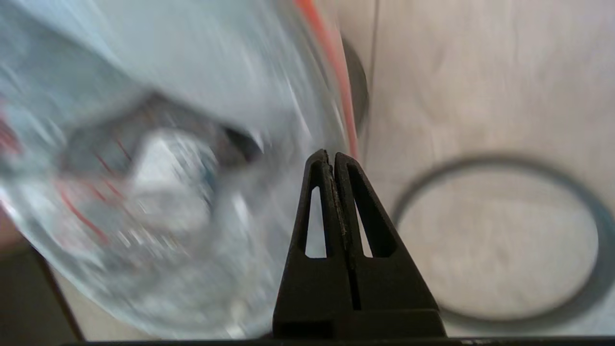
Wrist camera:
Looking at this photo, what's the depth of the spot at pixel x=435, y=25? I need it in cm.

32.8

Which sits further from the lens, the spot at pixel x=87, y=193 or the spot at pixel x=469, y=172?

spot at pixel x=469, y=172

Which one is closer up, the spot at pixel x=592, y=33 or the spot at pixel x=367, y=161?

spot at pixel x=592, y=33

If you stretched a string from the spot at pixel x=435, y=25 straight to the spot at pixel x=367, y=161, how long would it be? I need it in cm.

17.4

Compare the depth of the spot at pixel x=104, y=231 and the spot at pixel x=448, y=187; which is closer to the camera?

spot at pixel x=104, y=231

